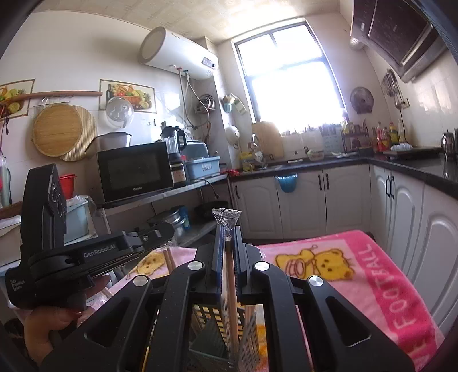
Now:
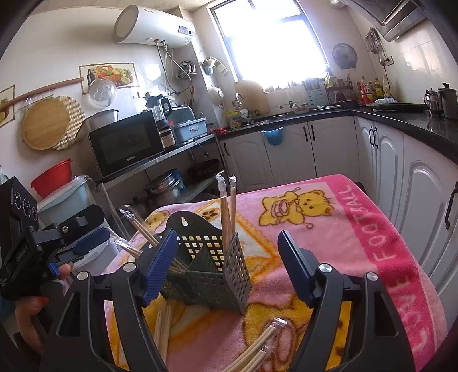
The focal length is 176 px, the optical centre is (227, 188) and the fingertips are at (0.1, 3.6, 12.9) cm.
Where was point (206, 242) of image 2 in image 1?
[214, 315]
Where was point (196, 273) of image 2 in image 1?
[201, 355]
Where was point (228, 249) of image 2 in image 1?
[242, 337]
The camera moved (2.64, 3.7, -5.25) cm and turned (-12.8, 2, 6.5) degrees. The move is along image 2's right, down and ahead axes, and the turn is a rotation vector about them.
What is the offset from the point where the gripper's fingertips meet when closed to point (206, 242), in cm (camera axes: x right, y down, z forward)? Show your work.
Match in image 1: (214, 315)
Lens distortion: too large to triangulate
Depth: about 27.8 cm
Right of the camera: about -3.5 cm
Down from the camera: about 8.9 cm
Offset = (right, down, depth) - fingertips = (-3.5, 8.9, 27.8) - (0.1, 3.6, 12.9) = (-3.6, 5.3, 14.9) cm
If I closed now, would that point be between the fingertips? no
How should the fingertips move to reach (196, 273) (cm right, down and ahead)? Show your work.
Match in image 1: (201, 355)
Lens distortion: too large to triangulate
Depth: about 21.2 cm
Right of the camera: about -4.1 cm
Down from the camera: about 11.4 cm
Offset = (right, down, depth) - fingertips = (-4.1, 11.4, 21.2) - (0.1, 3.6, 12.9) = (-4.2, 7.8, 8.3) cm
If I closed now, would that point be between the fingertips? no
